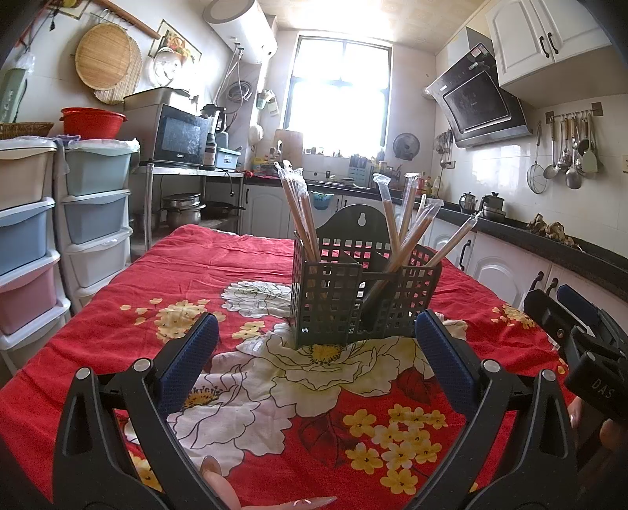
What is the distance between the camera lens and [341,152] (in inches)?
95.94

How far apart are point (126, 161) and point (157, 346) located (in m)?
0.81

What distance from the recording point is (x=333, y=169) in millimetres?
2423

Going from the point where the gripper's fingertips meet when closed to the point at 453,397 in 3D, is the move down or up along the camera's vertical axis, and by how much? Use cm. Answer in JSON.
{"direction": "down", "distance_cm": 1.9}

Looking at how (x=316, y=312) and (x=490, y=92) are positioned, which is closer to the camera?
(x=316, y=312)

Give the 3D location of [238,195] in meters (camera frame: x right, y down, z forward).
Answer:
(-0.626, -0.455, 1.921)

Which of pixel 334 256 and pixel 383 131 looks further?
pixel 383 131

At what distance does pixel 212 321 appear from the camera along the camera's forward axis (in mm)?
104

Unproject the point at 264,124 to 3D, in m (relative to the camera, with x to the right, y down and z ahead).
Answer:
(-0.522, -1.337, 2.292)

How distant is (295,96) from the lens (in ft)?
7.67

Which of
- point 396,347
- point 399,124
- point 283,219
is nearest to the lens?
point 396,347

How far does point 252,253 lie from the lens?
55.4 centimetres

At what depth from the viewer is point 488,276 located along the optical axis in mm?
658

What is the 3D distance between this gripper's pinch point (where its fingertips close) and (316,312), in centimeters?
12.9

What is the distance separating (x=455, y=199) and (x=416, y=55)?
1926mm

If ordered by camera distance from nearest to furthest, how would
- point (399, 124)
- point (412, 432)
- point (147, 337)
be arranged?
point (412, 432) → point (147, 337) → point (399, 124)

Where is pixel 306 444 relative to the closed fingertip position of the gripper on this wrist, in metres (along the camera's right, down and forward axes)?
(-0.005, 0.111, 0.008)

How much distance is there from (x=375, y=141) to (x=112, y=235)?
8.286 feet

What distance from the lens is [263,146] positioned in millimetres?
2327

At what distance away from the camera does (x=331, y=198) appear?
1.92 m

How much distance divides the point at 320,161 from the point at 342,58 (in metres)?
1.39

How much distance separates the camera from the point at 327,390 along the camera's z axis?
0.20 meters

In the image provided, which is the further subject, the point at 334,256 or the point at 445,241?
the point at 445,241

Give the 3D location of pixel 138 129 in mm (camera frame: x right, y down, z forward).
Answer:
(-776, -535, 763)

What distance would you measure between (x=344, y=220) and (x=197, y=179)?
1.91 m

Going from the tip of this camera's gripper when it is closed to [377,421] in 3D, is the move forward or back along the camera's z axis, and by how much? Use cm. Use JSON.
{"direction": "forward", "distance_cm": 3.5}

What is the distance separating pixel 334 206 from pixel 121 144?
5.295 ft
